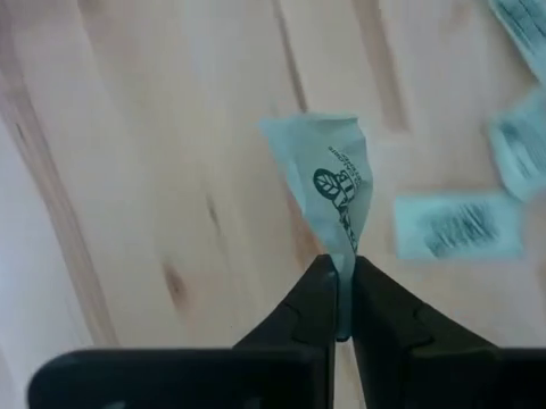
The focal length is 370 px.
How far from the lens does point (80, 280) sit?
0.185 metres

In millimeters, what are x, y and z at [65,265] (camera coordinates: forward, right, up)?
(185, -99, -29)

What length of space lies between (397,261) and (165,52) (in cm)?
14.4

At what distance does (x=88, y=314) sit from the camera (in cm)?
18.6

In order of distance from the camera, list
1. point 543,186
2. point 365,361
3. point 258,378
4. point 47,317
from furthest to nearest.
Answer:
point 47,317 > point 543,186 > point 365,361 > point 258,378

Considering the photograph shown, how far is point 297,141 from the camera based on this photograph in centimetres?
9.3

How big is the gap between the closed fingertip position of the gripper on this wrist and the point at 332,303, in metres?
0.035

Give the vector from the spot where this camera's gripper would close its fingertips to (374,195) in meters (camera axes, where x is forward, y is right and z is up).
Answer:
(0.061, 0.027, 0.024)

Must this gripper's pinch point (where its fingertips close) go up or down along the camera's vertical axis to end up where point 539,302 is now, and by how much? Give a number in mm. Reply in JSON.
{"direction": "down", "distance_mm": 28}

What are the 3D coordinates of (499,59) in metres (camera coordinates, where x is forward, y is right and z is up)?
(0.159, 0.104, 0.067)

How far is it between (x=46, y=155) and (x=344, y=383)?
179mm

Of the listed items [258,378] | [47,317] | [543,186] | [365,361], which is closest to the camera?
[258,378]

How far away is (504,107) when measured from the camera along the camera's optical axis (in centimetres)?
16.1

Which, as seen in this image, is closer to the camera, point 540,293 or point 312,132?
point 312,132

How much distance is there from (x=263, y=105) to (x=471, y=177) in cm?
10.3

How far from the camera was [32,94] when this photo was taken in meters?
0.179

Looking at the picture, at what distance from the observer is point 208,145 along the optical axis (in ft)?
0.571

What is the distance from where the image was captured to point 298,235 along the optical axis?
17.4cm

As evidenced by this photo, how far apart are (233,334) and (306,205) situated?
0.112 metres

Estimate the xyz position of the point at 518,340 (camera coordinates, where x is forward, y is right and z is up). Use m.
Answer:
(0.169, 0.121, -0.067)

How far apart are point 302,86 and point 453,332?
0.436ft

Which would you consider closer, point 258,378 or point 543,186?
point 258,378

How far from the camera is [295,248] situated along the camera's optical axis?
175 mm

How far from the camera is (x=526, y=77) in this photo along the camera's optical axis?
0.159 metres

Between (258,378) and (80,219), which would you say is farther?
(80,219)

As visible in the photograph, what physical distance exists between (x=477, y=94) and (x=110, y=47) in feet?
0.554

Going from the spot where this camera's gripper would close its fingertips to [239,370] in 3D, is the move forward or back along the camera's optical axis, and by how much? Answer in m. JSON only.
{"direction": "back", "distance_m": 0.073}
